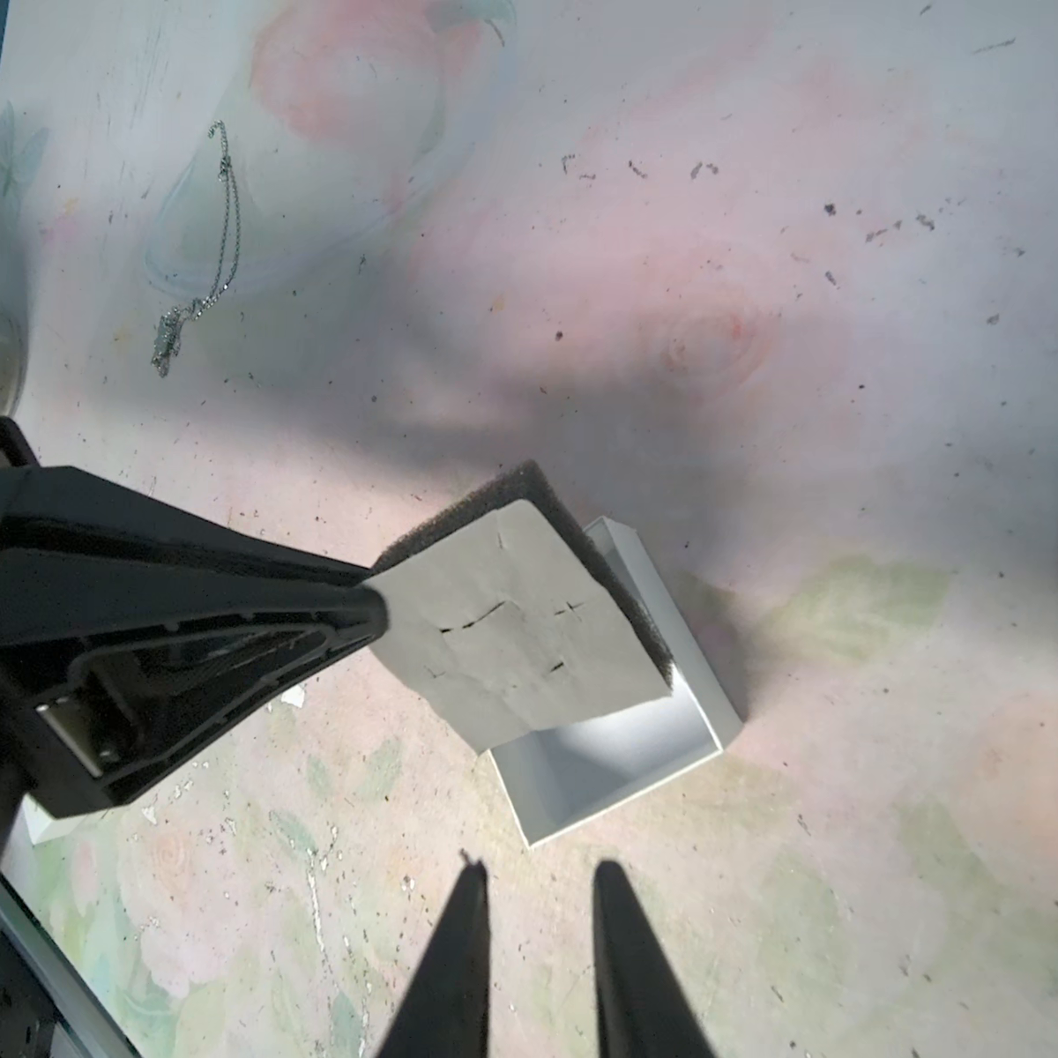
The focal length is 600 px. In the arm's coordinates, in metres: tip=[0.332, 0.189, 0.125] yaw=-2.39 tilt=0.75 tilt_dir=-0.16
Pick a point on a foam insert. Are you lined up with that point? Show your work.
Foam insert: pixel (524, 642)
Spot straight below the gripper: (697, 756)
Gap right in the image ~ -0.025 m
Gap up in the image ~ 0.035 m
Image right, in the arm's axes = (cos(yaw), sin(yaw)) = (cos(-2.39), sin(-2.39)) = (-0.731, -0.683)
Image up, in the arm's axes = (-sin(yaw), cos(yaw)) = (0.683, -0.731)
Move = gap right * image right + gap up * image up = -0.025 * (-0.731, -0.683) + 0.035 * (0.683, -0.731) = (0.042, -0.009) m
New position = tip + move = (0.332, 0.189) + (0.042, -0.009) = (0.374, 0.180) m
Distance to move = sqrt(0.042**2 + (-0.009)**2) = 0.043 m
Lined up (within 0.02 m)? 0.043 >= 0.02, so no
